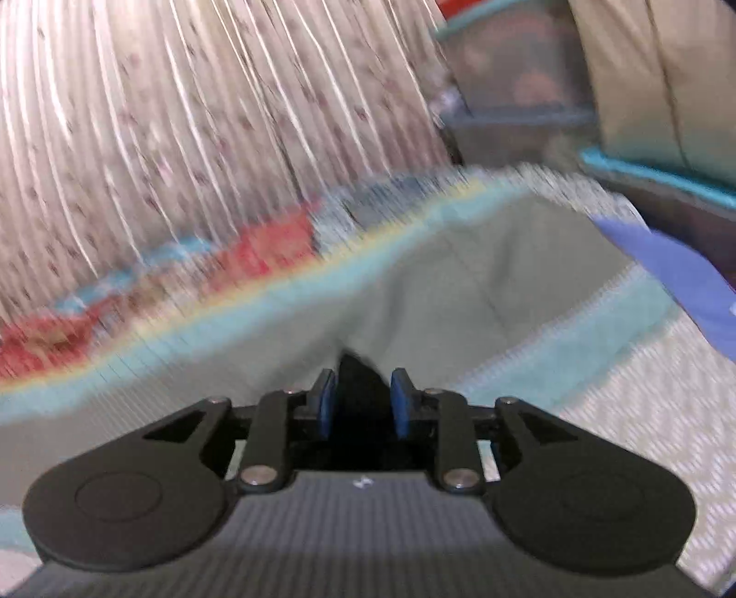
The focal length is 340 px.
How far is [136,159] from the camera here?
0.80 m

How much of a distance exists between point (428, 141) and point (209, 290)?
0.81m

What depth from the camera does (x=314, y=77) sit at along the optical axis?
0.84m

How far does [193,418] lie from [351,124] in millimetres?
1028

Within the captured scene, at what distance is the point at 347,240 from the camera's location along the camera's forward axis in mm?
569

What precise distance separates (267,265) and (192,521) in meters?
0.58

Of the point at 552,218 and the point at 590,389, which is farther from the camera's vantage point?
the point at 552,218

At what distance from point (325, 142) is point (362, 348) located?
30.33 inches

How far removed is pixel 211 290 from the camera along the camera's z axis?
575 mm

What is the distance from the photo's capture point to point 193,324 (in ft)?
1.66

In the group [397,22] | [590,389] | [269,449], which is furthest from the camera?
[397,22]

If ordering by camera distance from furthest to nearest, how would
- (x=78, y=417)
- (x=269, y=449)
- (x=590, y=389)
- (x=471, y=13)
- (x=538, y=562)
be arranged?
1. (x=471, y=13)
2. (x=78, y=417)
3. (x=590, y=389)
4. (x=269, y=449)
5. (x=538, y=562)

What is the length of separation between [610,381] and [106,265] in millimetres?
1261

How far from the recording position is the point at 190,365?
0.45m

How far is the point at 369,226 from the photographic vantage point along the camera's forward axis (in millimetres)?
594

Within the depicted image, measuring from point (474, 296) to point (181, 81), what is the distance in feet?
3.18

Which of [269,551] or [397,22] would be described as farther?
[397,22]

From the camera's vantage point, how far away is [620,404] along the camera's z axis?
0.866 feet

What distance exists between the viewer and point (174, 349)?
476mm

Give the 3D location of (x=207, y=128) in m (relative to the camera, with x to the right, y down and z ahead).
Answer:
(-0.445, -0.494, 0.831)

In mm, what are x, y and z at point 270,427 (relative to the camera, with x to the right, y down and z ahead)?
(-21, 30, 74)

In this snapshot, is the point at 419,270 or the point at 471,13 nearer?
the point at 419,270

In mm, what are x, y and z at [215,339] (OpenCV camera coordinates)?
(-214, 58, 470)
